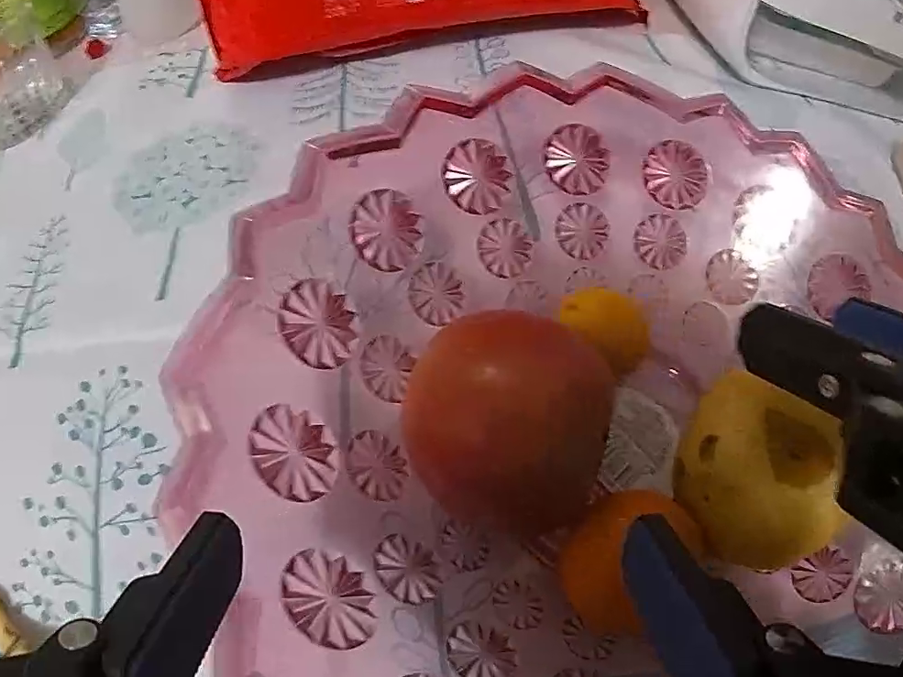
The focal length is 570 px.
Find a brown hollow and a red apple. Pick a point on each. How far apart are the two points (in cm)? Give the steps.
Brown hollow: pixel (797, 452), depth: about 13.9 cm
Red apple: pixel (507, 421), depth: about 14.4 cm
Gap across the image: about 8.9 cm
Depth gap = 14.4 - 13.9 = 0.5 cm
Distance = sqrt(gap across the image^2 + depth gap^2) = sqrt(8.9^2 + 0.5^2) = 8.9 cm
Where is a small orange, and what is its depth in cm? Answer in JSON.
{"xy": [603, 329], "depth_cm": 19.0}
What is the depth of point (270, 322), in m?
0.163
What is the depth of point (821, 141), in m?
0.290
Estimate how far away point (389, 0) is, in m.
0.270
